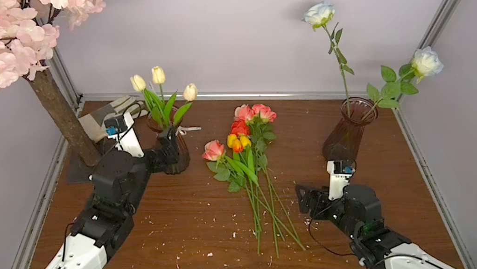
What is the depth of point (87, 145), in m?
0.983
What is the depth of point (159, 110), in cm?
90.3
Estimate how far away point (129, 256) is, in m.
0.870
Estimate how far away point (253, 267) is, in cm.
85.6
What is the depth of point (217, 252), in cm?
88.0
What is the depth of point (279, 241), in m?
0.891
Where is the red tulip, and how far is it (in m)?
(240, 127), 1.078 m
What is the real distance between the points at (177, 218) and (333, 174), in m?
0.437
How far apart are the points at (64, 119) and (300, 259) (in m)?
0.708
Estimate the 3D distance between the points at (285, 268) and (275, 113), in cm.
48.8
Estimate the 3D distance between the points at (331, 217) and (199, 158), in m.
0.440
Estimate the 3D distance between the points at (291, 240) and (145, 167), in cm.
45.8
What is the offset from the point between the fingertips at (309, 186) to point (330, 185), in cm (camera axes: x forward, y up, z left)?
-9.7, 1.9, -2.0
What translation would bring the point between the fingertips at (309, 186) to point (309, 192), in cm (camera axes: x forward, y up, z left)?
-9.7, 0.6, 2.8
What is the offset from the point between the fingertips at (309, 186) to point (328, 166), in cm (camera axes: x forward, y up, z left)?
-7.8, 6.1, -2.4
